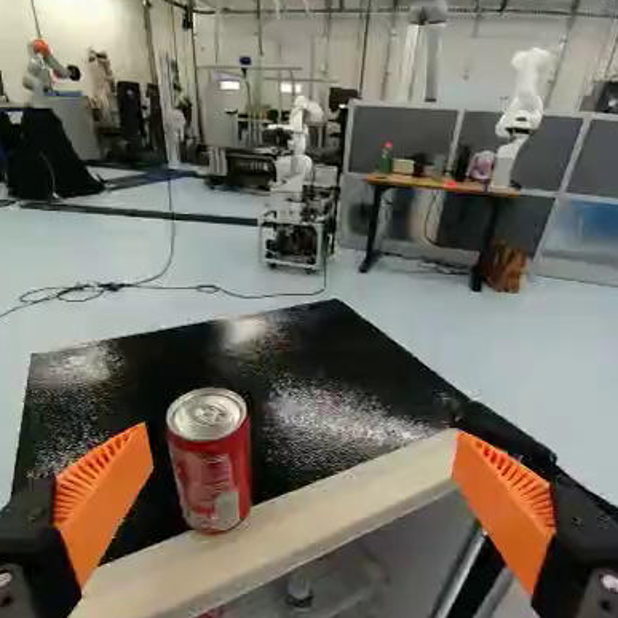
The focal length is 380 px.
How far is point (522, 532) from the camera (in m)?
0.128
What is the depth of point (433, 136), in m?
3.029
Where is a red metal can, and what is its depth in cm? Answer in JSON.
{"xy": [208, 475], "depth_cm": 26.4}
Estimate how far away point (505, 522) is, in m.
0.139
